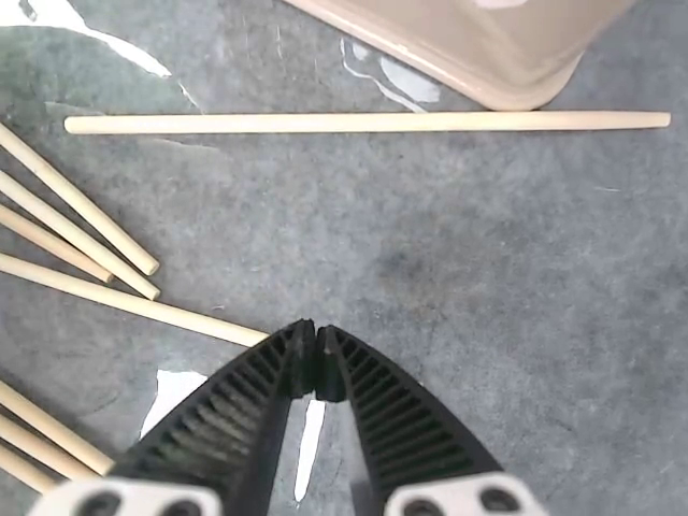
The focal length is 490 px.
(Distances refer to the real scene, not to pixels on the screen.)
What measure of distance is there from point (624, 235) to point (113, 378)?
0.175 m

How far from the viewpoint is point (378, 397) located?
99 mm

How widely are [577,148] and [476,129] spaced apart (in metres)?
0.032

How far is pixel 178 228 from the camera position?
0.549 ft

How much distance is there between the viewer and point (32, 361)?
0.173m

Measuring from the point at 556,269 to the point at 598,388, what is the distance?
4.0cm

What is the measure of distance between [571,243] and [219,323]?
4.62 inches

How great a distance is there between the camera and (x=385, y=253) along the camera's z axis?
161mm

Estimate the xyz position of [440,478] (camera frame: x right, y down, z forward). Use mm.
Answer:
(16, 36, 79)

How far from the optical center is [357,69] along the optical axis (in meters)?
0.161

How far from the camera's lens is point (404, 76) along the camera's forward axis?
159 millimetres

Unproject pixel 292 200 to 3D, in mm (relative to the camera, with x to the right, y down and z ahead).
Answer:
(-15, -17, 164)

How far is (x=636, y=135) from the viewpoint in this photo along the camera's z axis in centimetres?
15.3

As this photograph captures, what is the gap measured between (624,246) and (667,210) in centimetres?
1.7

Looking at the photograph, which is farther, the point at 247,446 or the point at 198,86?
the point at 198,86

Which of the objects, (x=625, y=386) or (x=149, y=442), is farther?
(x=625, y=386)

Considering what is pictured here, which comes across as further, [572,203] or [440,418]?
[572,203]

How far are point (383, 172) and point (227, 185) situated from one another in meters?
0.053

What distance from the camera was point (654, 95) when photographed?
5.97 inches

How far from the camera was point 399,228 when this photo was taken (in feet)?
0.526

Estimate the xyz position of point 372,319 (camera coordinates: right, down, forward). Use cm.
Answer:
(1.1, 2.2, 16.1)
